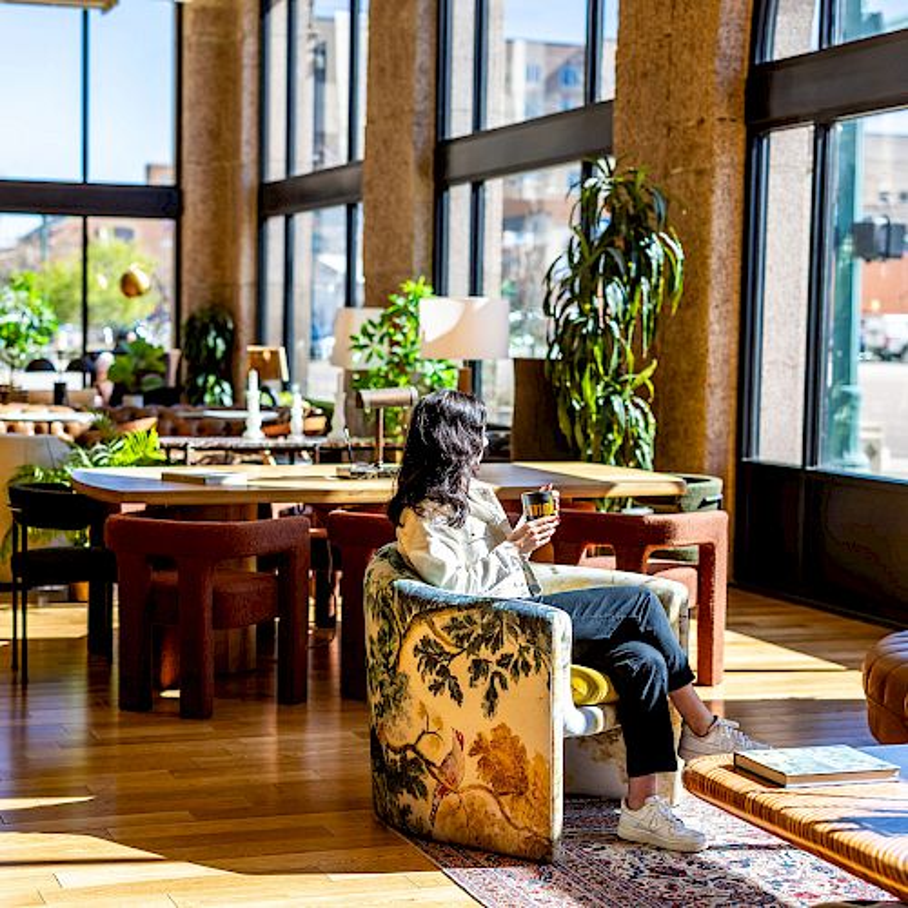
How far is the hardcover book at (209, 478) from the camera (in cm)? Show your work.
Opposite edges: (160, 476), (247, 479)
Physical size ≈ 33.0 cm
Apparent size = √((247 - 160)² + (479 - 476)²) = 87 px
Focal length ≈ 1760 px
Distance from the camera = focal length × physical size / apparent size = 1760 × 33.0 / 87 = 667.6 cm
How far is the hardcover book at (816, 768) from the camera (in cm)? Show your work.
Opposite edges: (736, 769), (890, 762)
Physical size ≈ 32.8 cm
Apparent size = √((890 - 736)² + (769 - 762)²) = 154 px
Distance from the camera = focal length × physical size / apparent size = 1760 × 32.8 / 154 = 374.9 cm
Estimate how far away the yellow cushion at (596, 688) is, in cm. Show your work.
Opposite edges: (571, 690), (615, 690)
Physical size ≈ 11.7 cm
Apparent size = 615 - 571 = 44 px
Distance from the camera = focal length × physical size / apparent size = 1760 × 11.7 / 44 = 468.0 cm
